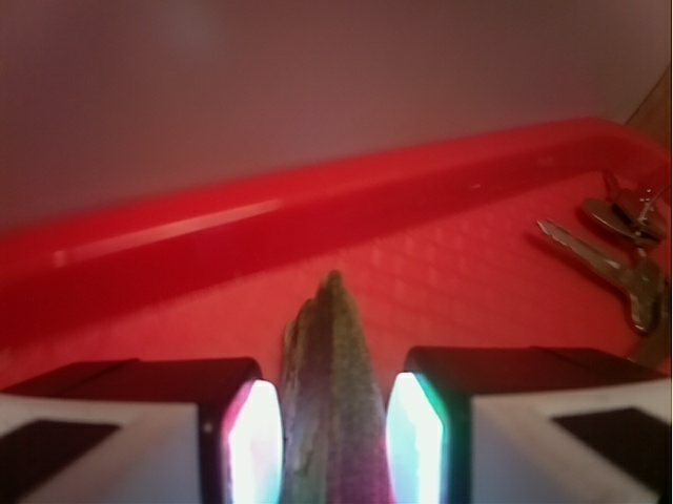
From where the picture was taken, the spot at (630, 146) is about 6 inches away.
